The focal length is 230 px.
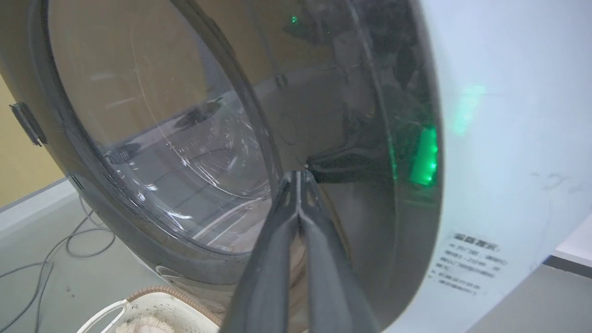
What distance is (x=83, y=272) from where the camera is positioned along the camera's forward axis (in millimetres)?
589

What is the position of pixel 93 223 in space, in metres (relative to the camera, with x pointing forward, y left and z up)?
(0.737, 0.689, -0.196)

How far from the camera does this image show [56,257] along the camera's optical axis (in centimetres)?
62.4

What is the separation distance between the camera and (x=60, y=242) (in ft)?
2.173

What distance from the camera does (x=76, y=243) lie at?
2.190ft

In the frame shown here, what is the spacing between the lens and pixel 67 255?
0.631 metres

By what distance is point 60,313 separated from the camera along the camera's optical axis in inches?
19.71

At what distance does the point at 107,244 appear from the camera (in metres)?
0.670

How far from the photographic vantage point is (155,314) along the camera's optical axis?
0.396 meters

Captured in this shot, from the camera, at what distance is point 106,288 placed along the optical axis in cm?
55.8
